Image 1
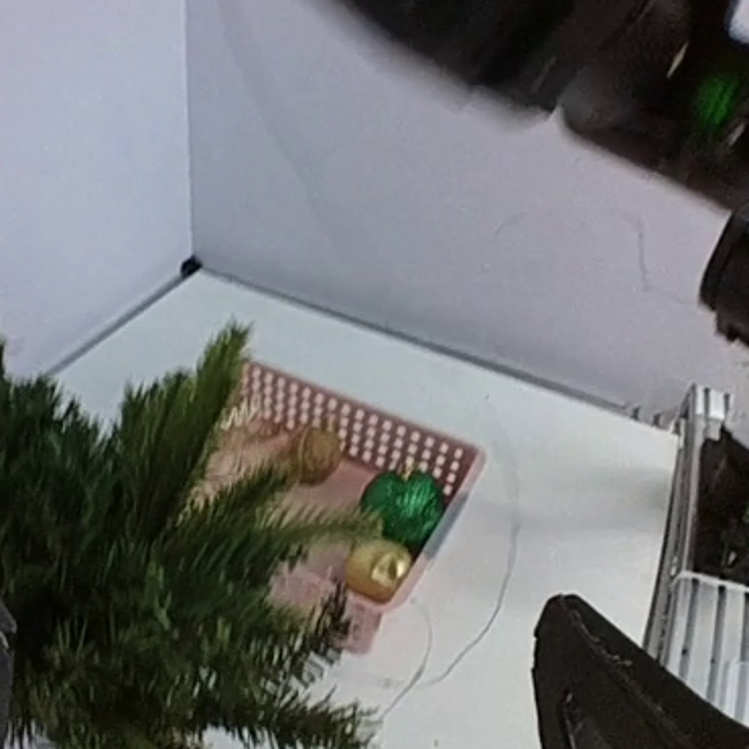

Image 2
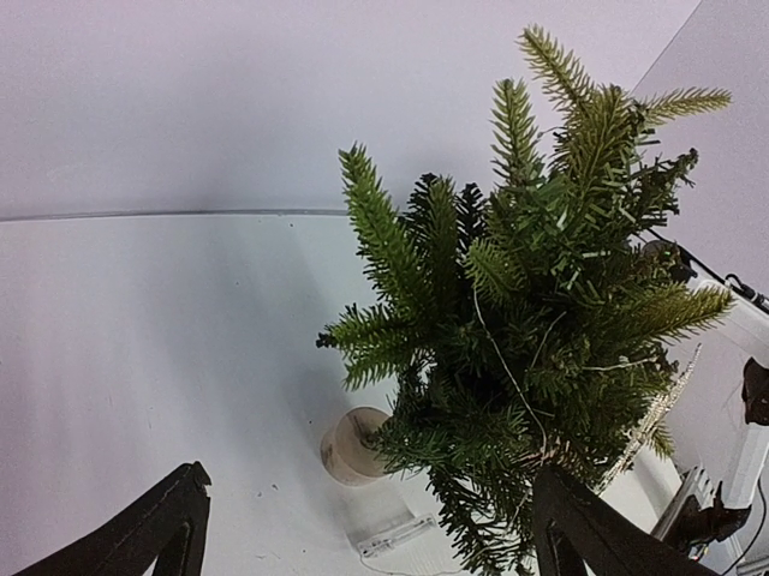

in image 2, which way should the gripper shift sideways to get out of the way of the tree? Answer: left
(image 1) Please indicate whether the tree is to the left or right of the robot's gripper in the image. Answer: left
